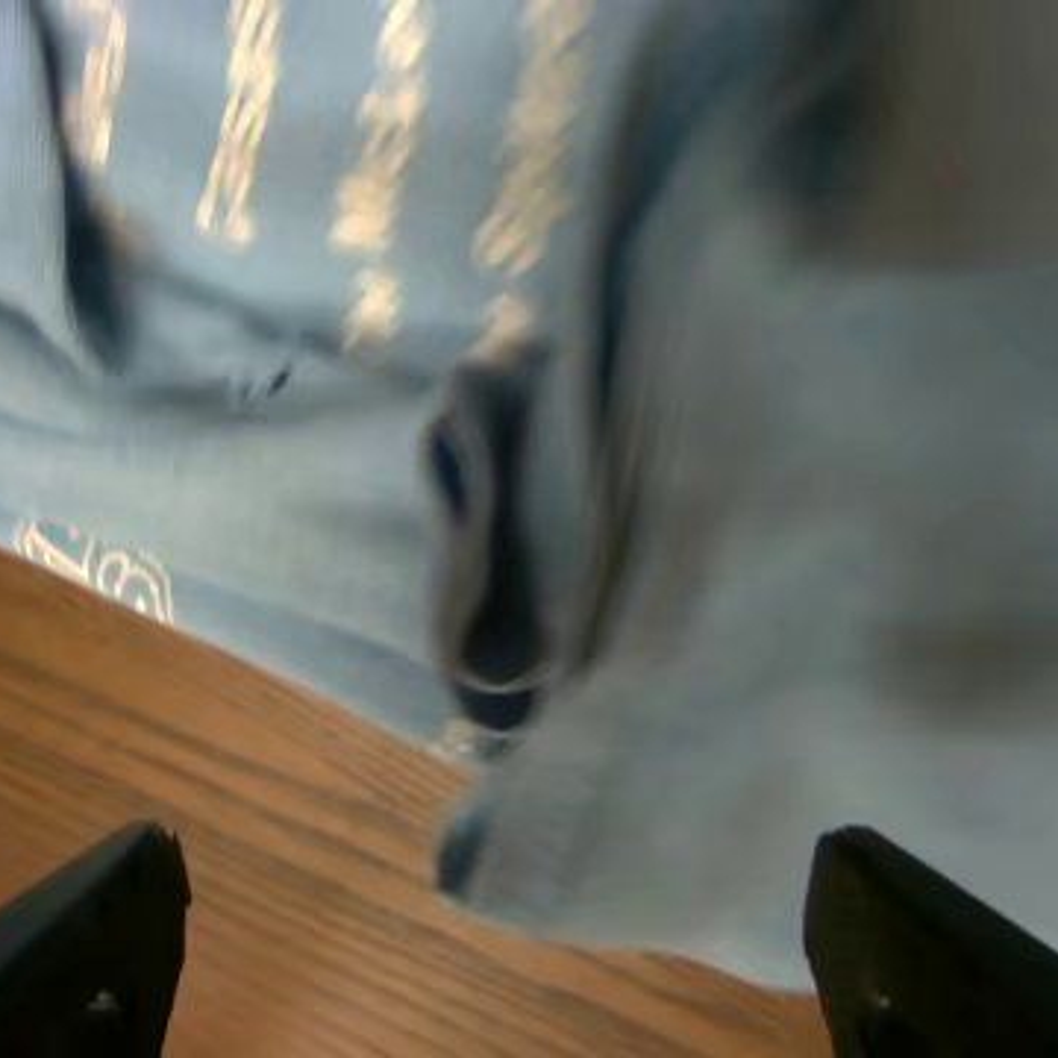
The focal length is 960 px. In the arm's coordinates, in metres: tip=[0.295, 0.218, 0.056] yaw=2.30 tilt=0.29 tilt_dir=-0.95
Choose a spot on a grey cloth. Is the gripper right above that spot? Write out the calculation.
Grey cloth: at (983, 568)
Spot straight below the gripper: (585, 658)
Error right in the image ≈ 0.050 m
Error up in the image ≈ 0.016 m
Image right, in the arm's axes = (cos(yaw), sin(yaw)) = (cos(2.30), sin(2.30)) = (-0.666, 0.746)
Image up, in the arm's axes = (-sin(yaw), cos(yaw)) = (-0.746, -0.666)
Move = error right · image right + error up · image up = 0.050 · (-0.666, 0.746) + 0.016 · (-0.746, -0.666) = (-0.045, 0.027) m
New position = tip + move = (0.295, 0.218) + (-0.045, 0.027) = (0.250, 0.245) m
Length of the move = √((-0.045)² + 0.027²) = 0.052 m
Lined up (within 0.02 m)? 0.052 ≥ 0.02, so no
